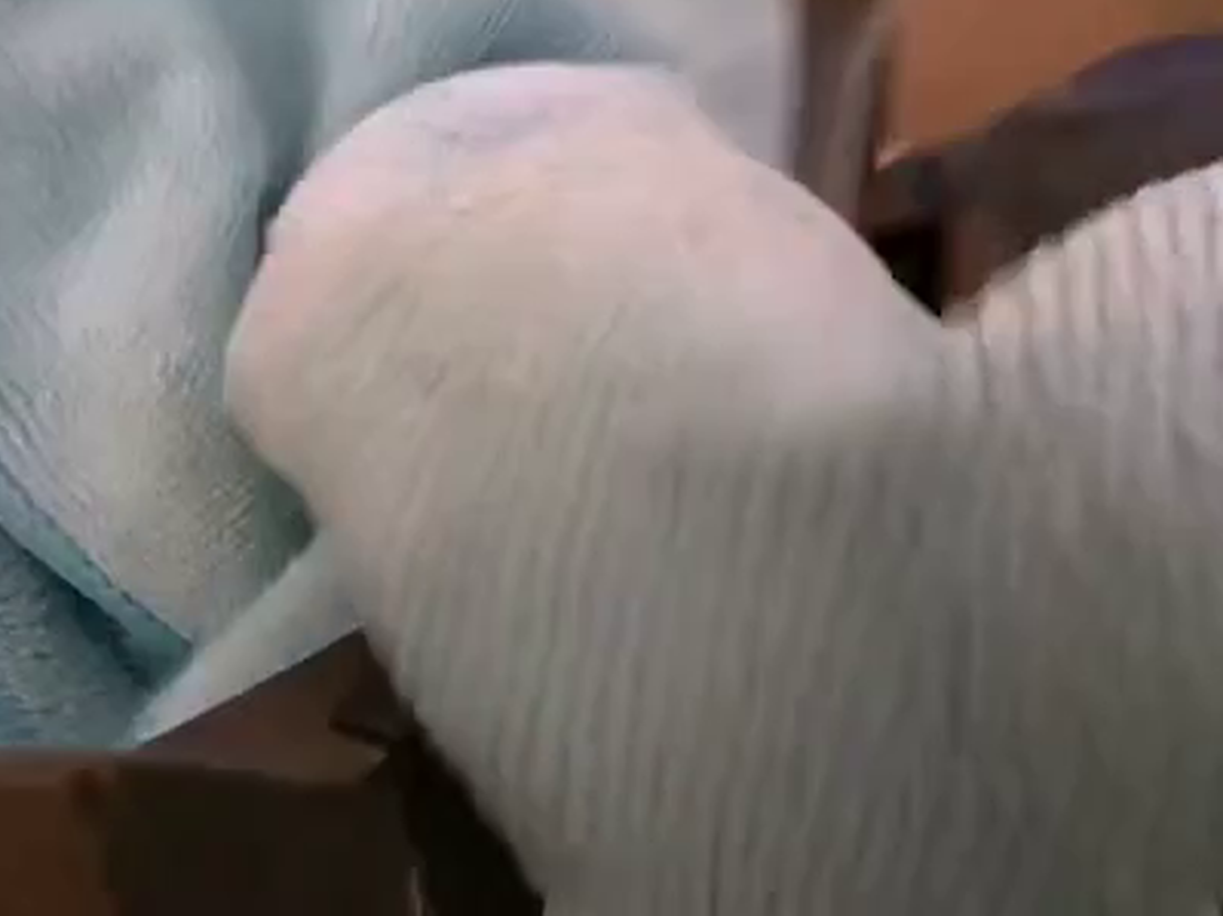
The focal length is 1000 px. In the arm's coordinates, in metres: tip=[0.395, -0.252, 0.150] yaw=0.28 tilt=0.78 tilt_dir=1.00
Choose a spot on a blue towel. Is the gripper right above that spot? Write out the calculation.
Blue towel: pixel (899, 611)
Spot straight below the gripper: (844, 547)
Error right in the image ≈ -0.028 m (as if seen from straight overhead; perspective puts the point's pixel right of the landing spot)
Error up in the image ≈ -0.002 m
Image right, in the arm's axes = (cos(yaw), sin(yaw)) = (cos(0.28), sin(0.28)) = (0.961, 0.276)
Image up, in the arm's axes = (-sin(yaw), cos(yaw)) = (-0.276, 0.961)
Move = error right · image right + error up · image up = -0.028 · (0.961, 0.276) + (-0.002) · (-0.276, 0.961) = (-0.026, -0.010) m
Goal = tip + move = (0.395, -0.252) + (-0.026, -0.010) = (0.369, -0.262) m
Length of the move = √((-0.026)² + (-0.010)²) = 0.028 m
Lined up (within 0.02 m)? 0.028 ≥ 0.02, so no
